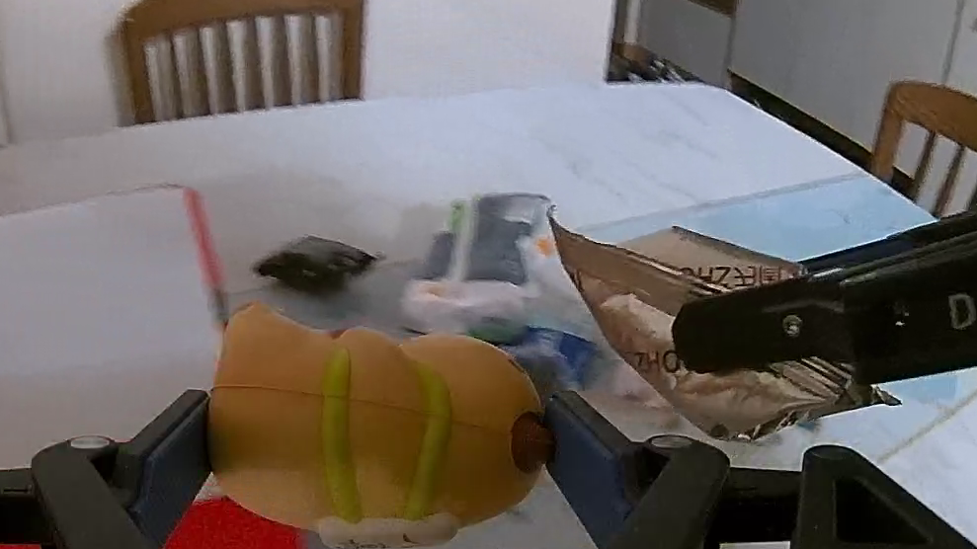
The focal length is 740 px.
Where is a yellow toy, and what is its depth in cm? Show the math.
Location: (357, 435)
Opposite edges: (211, 412), (543, 464)
Apparent size = √((543 − 211)² + (464 − 412)²) = 336 px
Real size ≈ 6.4 cm
Distance from the camera = focal length × real size ÷ apparent size = 740 × 6.4 ÷ 336 = 14.1 cm
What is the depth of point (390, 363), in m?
0.14
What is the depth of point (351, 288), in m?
0.50
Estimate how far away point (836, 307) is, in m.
0.13
